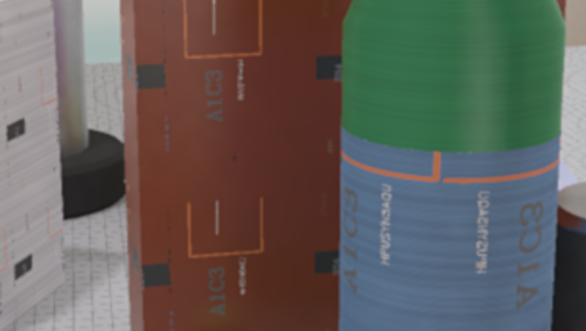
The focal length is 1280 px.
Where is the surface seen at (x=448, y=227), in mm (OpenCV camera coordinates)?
(51, 20, 427)

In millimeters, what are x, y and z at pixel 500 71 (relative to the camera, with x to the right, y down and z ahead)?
(66, -30, 414)

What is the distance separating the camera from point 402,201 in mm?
429

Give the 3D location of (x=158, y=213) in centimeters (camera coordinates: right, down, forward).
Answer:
(-5.9, 2.1, 55.9)

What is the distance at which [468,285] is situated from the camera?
1.418 feet

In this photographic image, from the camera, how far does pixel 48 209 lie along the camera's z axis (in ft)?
2.266

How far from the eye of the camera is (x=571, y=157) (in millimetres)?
984

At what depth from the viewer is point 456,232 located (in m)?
0.427

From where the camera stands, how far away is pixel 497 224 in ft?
1.405

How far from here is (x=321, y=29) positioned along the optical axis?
1.820 ft

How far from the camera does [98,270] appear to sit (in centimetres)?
74.1

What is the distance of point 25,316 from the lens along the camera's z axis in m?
0.673
